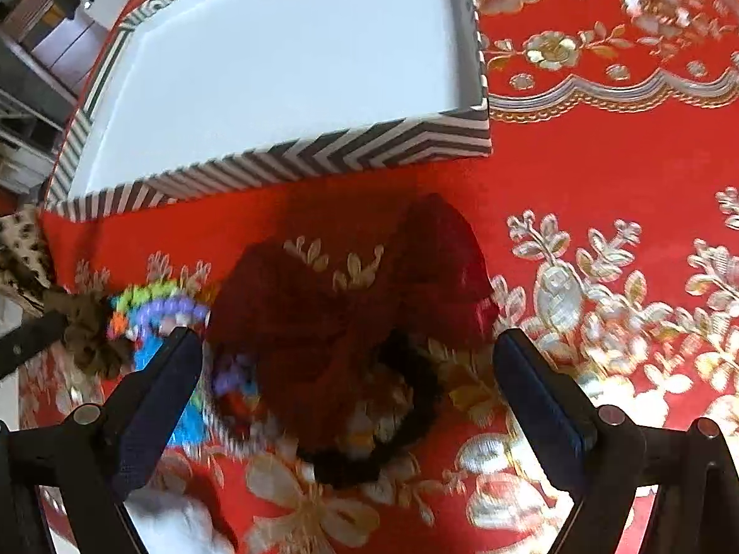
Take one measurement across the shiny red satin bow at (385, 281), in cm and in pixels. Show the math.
Real span ~ 9.6 cm
Edge pixels: (257, 369), (469, 225)
Span in pixels = sqrt((469 - 257)**2 + (369 - 225)**2) = 256 px
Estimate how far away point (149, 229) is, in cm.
23.5
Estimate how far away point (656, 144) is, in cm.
12.7
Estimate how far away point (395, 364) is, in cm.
14.6
